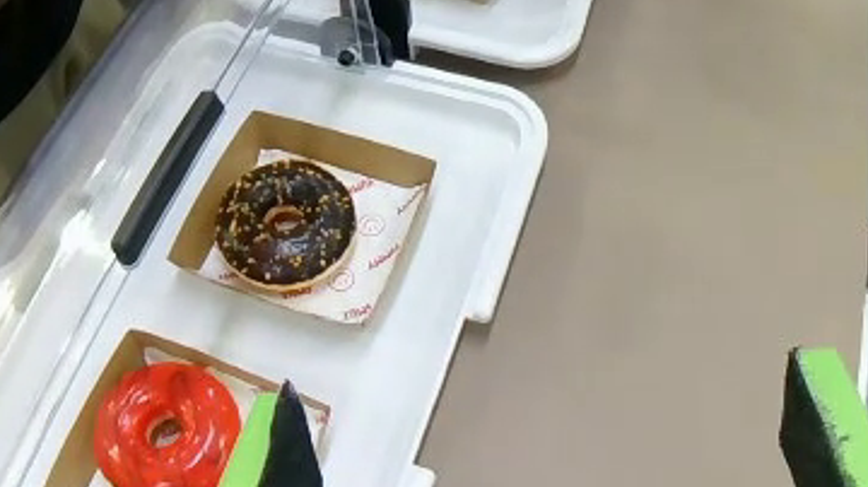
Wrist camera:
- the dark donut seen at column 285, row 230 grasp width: 3.5 in
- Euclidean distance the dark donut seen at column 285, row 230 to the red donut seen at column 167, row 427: 5.8 in
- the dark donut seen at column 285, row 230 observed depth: 21.8 in
